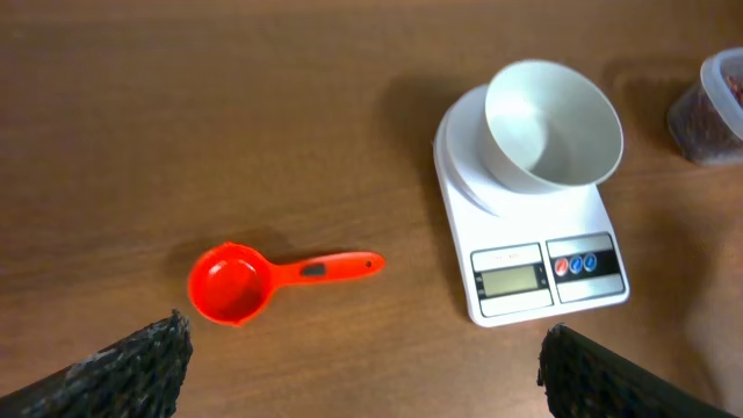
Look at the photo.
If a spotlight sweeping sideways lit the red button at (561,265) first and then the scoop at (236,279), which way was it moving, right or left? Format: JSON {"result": "left"}
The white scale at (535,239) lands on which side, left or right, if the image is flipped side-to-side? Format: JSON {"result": "left"}
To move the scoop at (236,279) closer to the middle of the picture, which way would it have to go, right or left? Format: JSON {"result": "right"}
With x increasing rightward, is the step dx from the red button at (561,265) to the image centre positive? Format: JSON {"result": "no"}
